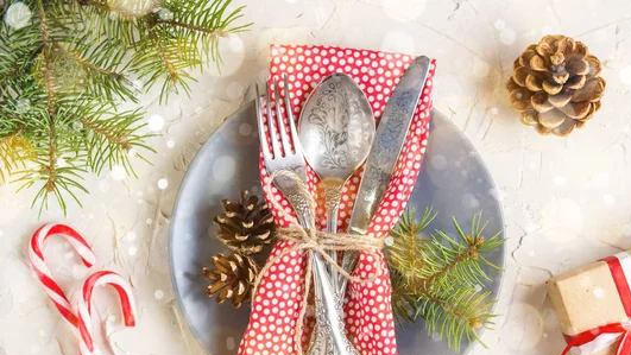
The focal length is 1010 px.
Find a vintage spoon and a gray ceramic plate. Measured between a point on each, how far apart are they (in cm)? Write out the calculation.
Vintage spoon: at (333, 164), depth ≈ 62.6 cm
Gray ceramic plate: at (239, 172), depth ≈ 64.1 cm
Gap across the image ≈ 6.0 cm
Depth gap = 64.1 − 62.6 = 1.5 cm
Distance = √(gap across the image² + depth gap²) = √(6.0² + 1.5²) = 6.2 cm
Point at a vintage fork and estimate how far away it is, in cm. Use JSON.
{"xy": [327, 300], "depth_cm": 61.7}
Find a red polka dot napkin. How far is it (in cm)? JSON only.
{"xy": [288, 274], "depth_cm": 61.3}
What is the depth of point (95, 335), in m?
0.67
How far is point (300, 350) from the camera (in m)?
0.62
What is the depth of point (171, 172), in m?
0.66
